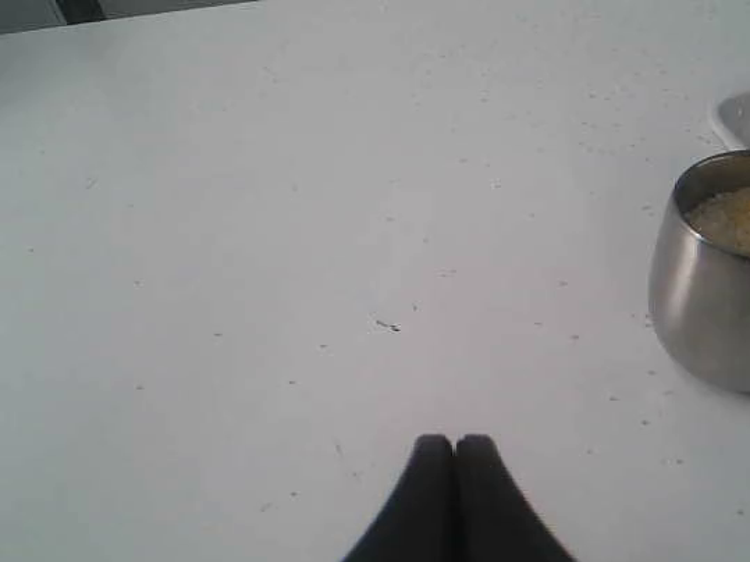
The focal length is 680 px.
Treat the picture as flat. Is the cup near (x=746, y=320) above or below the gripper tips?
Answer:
Above.
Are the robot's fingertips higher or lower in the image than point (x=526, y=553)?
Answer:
Higher.
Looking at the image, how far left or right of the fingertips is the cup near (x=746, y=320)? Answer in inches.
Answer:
Right: 4.1 inches.
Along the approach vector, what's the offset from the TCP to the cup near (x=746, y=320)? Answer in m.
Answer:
0.120 metres.
